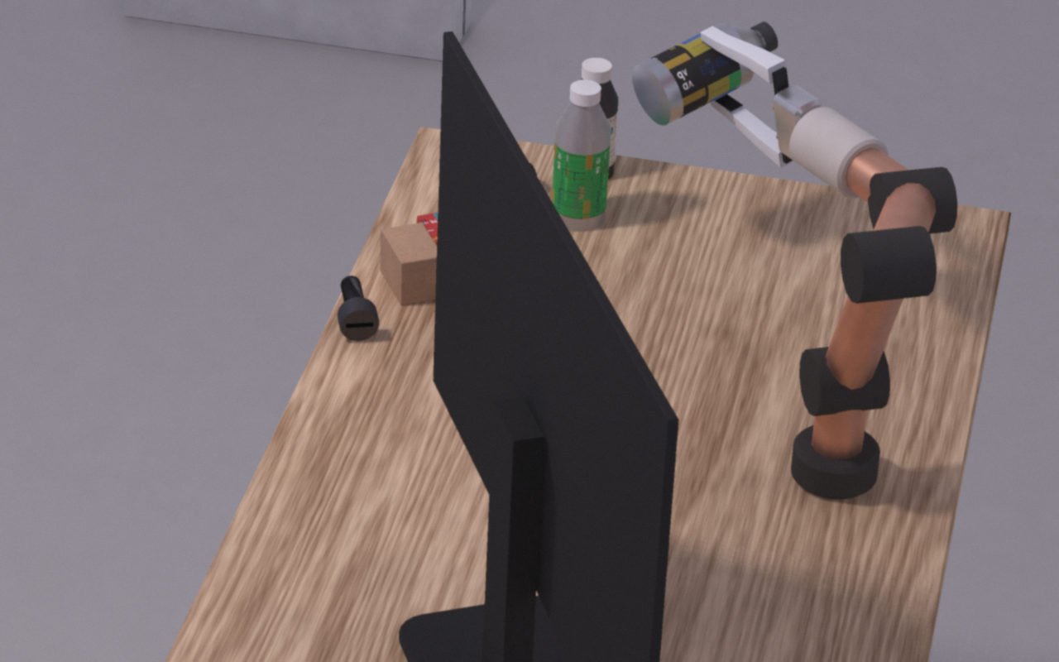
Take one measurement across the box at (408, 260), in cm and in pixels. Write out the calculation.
Actual size ≈ 7.9 cm
Edges: (408, 225), (408, 304)
Size in pixels = 304 - 225 = 79 px
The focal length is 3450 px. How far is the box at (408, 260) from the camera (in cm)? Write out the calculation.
Distance = focal length × actual size / size in pixels = 3450 × 7.9 / 79 = 345.0 cm
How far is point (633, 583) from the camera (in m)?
2.496
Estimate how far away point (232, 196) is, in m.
5.192
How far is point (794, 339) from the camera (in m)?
3.294
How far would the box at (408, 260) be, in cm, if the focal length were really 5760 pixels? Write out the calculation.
Distance = focal length × actual size / size in pixels = 5760 × 7.9 / 79 = 576.0 cm
